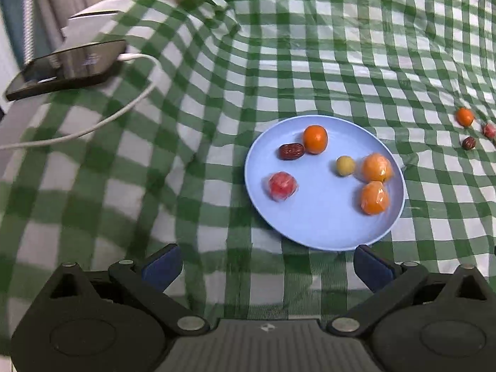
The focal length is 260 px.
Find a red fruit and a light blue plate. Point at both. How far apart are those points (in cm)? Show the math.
Red fruit: at (282, 185), depth ~ 28.9 cm
Light blue plate: at (323, 217), depth ~ 29.5 cm
Gap across the image ~ 6.0 cm
Depth gap = 29.5 - 28.9 = 0.6 cm
Distance = sqrt(gap across the image**2 + depth gap**2) = sqrt(6.0**2 + 0.6**2) = 6.0 cm
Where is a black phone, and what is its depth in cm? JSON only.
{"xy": [87, 65], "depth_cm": 19.8}
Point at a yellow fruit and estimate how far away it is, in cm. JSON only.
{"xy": [345, 162], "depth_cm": 31.8}
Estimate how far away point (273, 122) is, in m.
0.38
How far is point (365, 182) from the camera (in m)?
0.32
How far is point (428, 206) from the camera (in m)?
0.30
